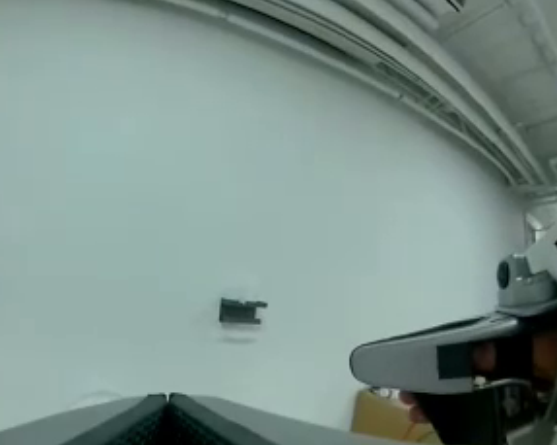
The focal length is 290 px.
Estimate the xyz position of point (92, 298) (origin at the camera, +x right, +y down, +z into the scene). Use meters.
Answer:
(-0.634, 0.267, 0.859)

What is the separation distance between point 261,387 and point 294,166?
103.7 cm

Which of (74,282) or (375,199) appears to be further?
(375,199)

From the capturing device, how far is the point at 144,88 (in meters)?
1.104

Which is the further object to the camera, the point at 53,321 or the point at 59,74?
the point at 59,74

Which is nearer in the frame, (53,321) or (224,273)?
(53,321)

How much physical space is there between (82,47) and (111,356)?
129.0cm

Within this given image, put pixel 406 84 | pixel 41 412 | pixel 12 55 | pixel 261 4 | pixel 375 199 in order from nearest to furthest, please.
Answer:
pixel 41 412
pixel 12 55
pixel 261 4
pixel 375 199
pixel 406 84

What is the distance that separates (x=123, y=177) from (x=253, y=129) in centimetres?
65.7

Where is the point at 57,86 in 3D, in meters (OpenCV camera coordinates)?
(-0.816, -0.576, 0.887)

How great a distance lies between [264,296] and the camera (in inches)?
50.38

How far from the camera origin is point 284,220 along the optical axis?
1.398 meters

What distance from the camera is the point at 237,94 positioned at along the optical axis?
1.371 metres

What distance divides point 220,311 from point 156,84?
1.006 metres

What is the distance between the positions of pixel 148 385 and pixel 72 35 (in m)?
1.512

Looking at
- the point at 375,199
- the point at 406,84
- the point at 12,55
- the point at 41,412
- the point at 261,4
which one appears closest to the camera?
the point at 41,412

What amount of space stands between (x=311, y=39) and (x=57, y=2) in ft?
4.605

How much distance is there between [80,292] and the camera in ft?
2.746

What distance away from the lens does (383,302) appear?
1746 mm

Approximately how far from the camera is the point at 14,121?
772 millimetres

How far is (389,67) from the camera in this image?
6.660 ft

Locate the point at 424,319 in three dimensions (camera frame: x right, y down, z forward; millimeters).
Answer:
(1011, 620, 2000)

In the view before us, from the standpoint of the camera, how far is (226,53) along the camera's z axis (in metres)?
1.384
